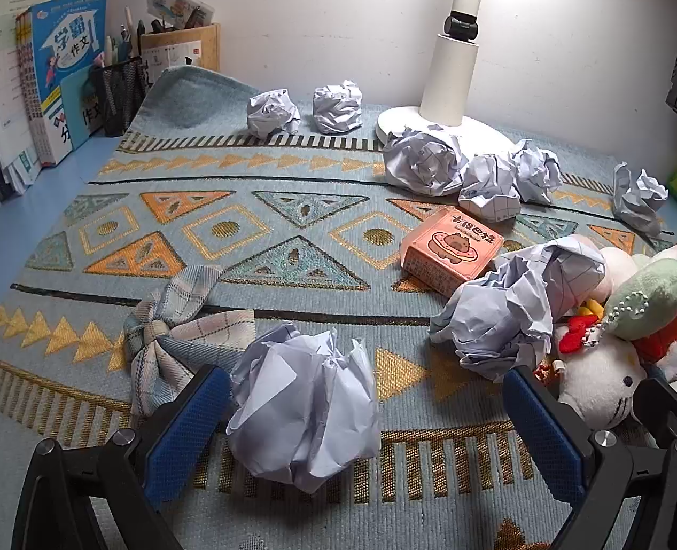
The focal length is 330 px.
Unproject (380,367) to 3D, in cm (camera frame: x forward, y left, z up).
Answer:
(14.5, -1.9, -4.2)

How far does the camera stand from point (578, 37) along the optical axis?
0.26 metres

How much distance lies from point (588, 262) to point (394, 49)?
334 millimetres

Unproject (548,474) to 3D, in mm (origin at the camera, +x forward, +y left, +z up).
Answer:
(63, -56, -55)

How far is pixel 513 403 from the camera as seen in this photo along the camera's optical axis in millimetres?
93

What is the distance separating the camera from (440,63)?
27.5 cm

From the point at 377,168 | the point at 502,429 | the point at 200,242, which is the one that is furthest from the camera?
the point at 377,168

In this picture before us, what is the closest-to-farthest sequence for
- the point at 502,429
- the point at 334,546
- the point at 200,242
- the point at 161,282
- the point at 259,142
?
the point at 334,546
the point at 502,429
the point at 161,282
the point at 200,242
the point at 259,142

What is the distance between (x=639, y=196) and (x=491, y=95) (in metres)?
0.23

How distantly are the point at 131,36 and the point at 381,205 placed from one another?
0.39 m

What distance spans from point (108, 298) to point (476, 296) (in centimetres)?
19.4

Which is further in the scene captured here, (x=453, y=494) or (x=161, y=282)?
(x=161, y=282)

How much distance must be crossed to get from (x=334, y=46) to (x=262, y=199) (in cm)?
24.4

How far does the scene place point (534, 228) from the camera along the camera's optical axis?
0.23 meters

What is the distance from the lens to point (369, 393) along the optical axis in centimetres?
9.2

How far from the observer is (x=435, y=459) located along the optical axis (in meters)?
0.12

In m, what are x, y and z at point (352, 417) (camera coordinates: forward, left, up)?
(0.087, -0.004, -0.041)

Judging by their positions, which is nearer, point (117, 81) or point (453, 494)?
point (453, 494)

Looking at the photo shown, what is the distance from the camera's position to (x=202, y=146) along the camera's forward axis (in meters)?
0.29

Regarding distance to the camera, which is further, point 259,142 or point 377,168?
point 259,142

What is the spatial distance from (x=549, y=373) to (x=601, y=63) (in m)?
0.46

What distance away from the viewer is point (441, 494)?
0.10 m

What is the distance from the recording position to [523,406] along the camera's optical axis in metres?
0.09
